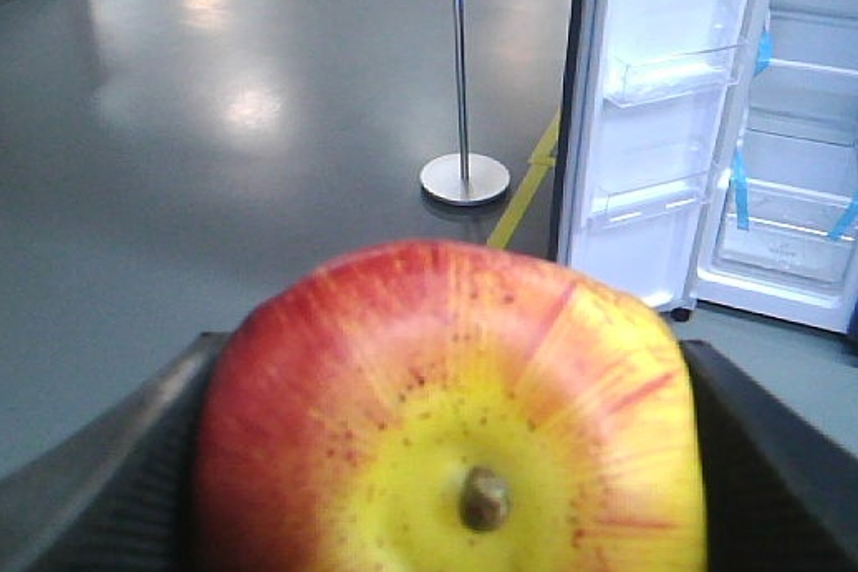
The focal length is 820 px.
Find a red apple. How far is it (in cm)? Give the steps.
Location: (453, 441)
Edge pixels: (202, 427), (694, 427)
Size in pixels = 694 - 202 = 492 px
Real size ≈ 5.8 cm
Depth = focal length × real size / size in pixels = 820 × 5.8 / 492 = 9.7 cm
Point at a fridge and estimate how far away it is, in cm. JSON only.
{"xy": [842, 101], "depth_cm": 208.2}
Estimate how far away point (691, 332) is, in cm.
190.9
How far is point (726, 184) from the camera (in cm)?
181.4
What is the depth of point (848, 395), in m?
1.780
